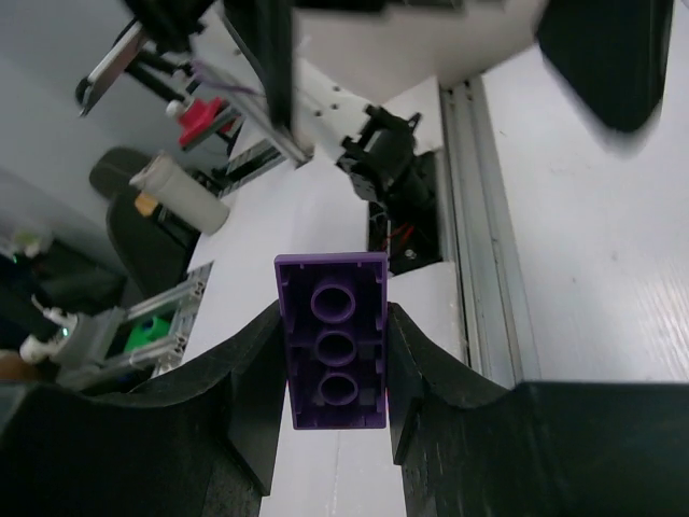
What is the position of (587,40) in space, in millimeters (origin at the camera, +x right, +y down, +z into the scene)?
(68, -63, 122)

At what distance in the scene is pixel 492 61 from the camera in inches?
27.40

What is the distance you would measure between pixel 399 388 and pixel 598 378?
0.31 metres

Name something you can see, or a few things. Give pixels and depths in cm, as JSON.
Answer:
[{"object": "purple brick", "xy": [332, 323], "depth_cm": 12.7}]

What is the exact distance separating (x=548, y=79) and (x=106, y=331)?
944 mm

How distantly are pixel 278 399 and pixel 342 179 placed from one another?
633mm

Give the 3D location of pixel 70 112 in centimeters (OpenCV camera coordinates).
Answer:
(-166.8, -84.1, 245.8)

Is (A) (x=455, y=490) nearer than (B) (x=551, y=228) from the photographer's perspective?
Yes

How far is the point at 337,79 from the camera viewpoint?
751mm

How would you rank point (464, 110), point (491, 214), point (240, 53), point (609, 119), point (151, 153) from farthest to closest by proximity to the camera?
point (151, 153) > point (464, 110) > point (491, 214) > point (240, 53) > point (609, 119)

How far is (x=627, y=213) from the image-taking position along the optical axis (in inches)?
15.46

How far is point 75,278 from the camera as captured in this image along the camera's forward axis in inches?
106.32

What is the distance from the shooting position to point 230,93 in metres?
0.74

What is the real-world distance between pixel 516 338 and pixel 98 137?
2.89 meters

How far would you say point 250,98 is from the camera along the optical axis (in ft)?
2.50

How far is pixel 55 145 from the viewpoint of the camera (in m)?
2.39

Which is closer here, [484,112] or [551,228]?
[551,228]

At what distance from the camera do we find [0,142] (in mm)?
2205
